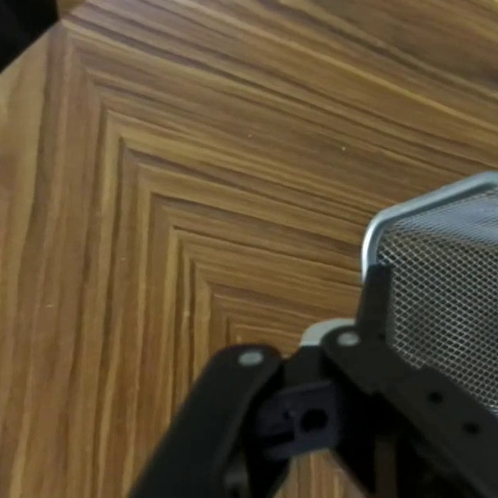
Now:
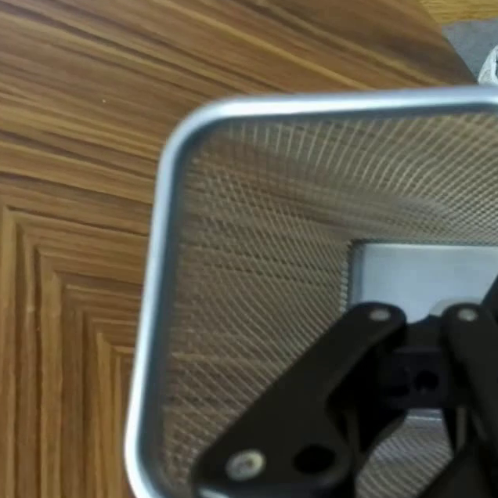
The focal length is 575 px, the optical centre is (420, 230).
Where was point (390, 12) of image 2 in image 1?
[494, 47]
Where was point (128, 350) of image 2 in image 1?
hidden
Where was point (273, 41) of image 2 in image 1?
[389, 78]
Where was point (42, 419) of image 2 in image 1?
hidden
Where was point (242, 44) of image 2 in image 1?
[362, 82]
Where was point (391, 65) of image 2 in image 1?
[493, 96]
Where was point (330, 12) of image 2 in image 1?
[440, 50]
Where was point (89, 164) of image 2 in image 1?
[236, 190]
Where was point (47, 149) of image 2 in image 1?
[204, 178]
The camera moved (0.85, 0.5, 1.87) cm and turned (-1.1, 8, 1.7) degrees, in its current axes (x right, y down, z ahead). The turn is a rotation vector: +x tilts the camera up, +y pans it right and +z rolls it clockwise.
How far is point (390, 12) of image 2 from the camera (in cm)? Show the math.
Same point in image 1: (494, 47)
Lens distortion: small
Corrected for the turn = (494, 47) rotated by (1.1, -8, -1.7) degrees = (408, 35)
Parallax in y = 35 - 12 = 23 px
Pixels from centre = 35 - 230 = -195 px
Depth = (focal length × move down - pixels from centre × move ahead) / parallax = (575 × 0.5 - (-195) × 1.87) / 23 = (287.5 - (-364.65)) / 23 = 652.15 / 23 = 28.4 cm
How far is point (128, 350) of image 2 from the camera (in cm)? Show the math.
Same point in image 1: hidden, so can't triangulate
Estimated depth ≈ 19.2 cm
